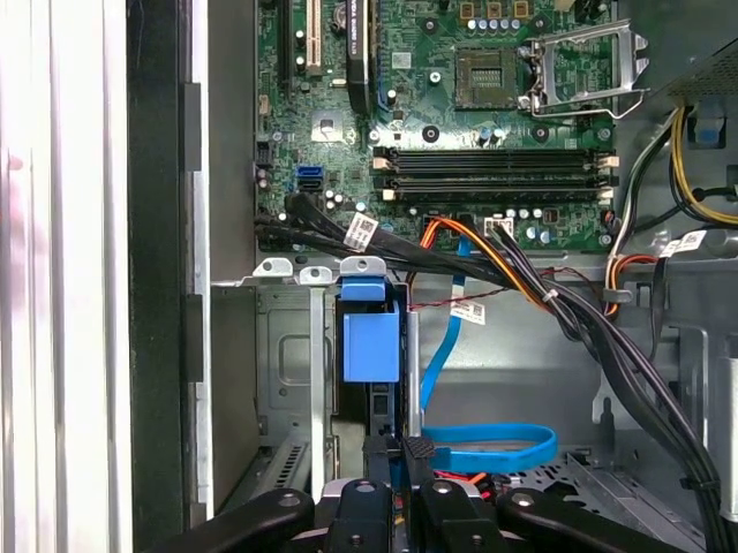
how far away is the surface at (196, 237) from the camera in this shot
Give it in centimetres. 16.6
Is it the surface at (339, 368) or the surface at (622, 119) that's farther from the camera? surface at (622, 119)
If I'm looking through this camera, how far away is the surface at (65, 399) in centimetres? 33.9
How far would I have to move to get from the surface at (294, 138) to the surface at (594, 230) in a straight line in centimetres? 21.7
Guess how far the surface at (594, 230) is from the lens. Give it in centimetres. 31.3
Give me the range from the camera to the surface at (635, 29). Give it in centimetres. 29.7
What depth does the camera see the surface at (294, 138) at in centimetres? 31.6
